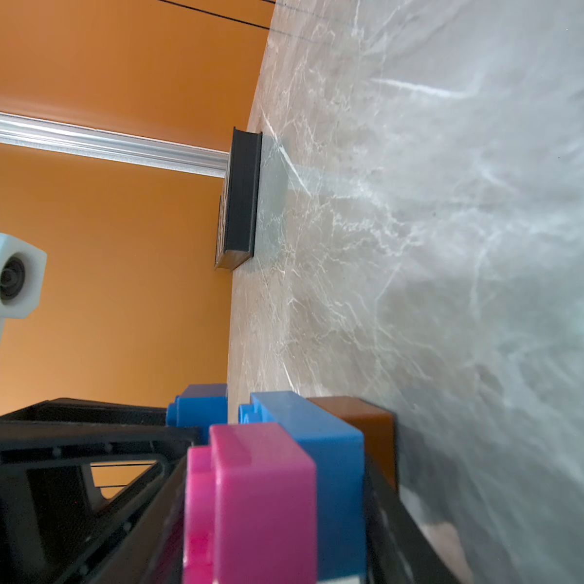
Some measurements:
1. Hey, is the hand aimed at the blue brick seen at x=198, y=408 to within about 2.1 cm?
Nope
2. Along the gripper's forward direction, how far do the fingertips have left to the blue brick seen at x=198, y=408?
Close to 4 cm.
